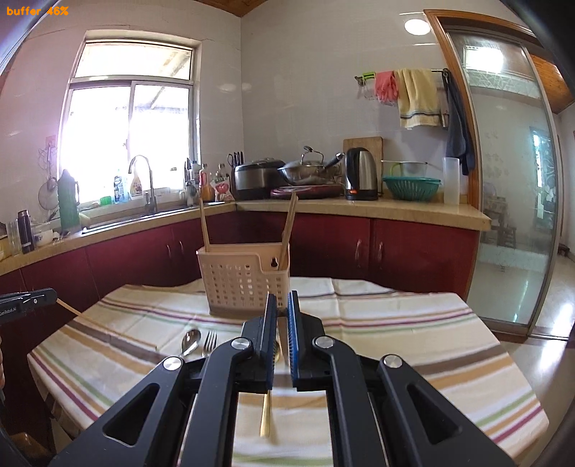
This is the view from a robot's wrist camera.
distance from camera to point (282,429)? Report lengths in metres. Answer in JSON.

{"result_m": 0.19}

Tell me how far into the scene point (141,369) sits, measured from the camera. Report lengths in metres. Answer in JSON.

{"result_m": 0.28}

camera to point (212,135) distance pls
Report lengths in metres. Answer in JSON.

{"result_m": 1.56}

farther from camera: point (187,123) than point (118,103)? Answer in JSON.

{"result": true}

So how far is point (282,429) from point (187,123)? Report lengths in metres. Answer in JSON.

{"result_m": 1.93}

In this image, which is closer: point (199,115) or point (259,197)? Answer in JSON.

{"result": "point (259,197)"}

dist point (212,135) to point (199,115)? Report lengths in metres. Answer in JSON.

{"result_m": 0.21}

